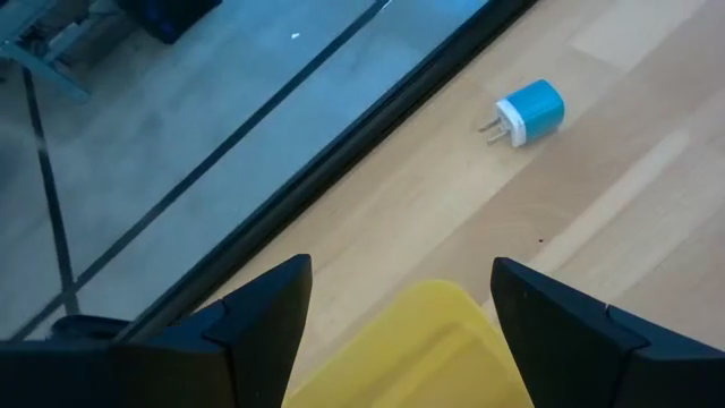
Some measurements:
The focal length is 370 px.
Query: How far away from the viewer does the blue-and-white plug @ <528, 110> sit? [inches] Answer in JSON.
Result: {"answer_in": 9.2}
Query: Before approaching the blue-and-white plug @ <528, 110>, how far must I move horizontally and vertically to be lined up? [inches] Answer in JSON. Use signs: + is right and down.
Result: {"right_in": 3.7, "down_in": -1.3}
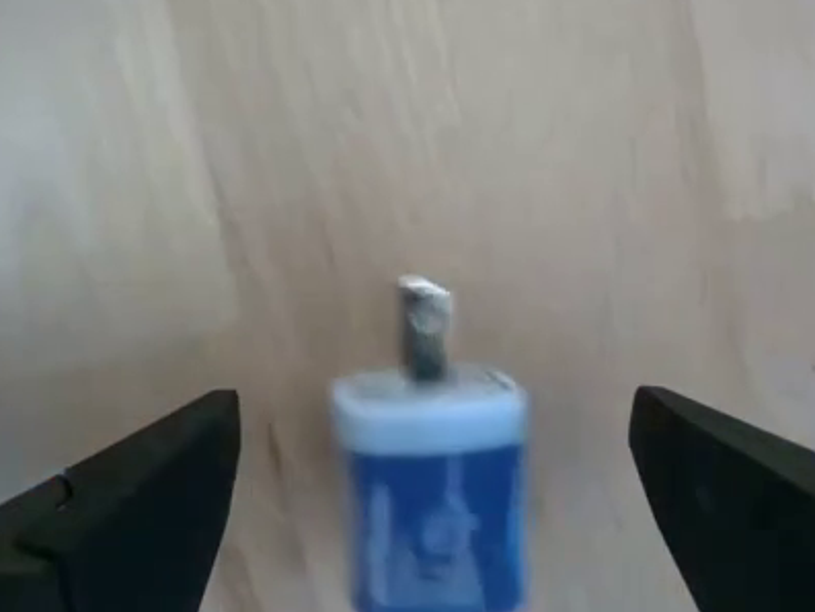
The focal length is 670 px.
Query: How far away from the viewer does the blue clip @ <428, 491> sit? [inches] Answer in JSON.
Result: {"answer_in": 4.0}
